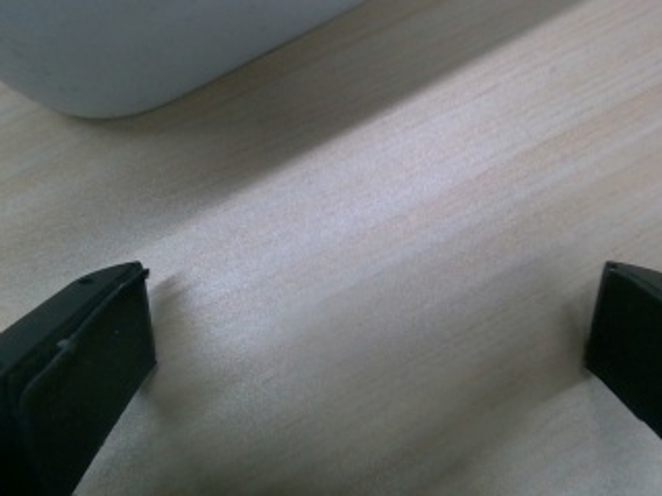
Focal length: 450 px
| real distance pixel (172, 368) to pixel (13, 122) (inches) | 2.8 |
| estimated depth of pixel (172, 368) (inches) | 3.7 |
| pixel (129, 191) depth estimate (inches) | 4.0 |
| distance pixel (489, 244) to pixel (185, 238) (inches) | 2.7 |
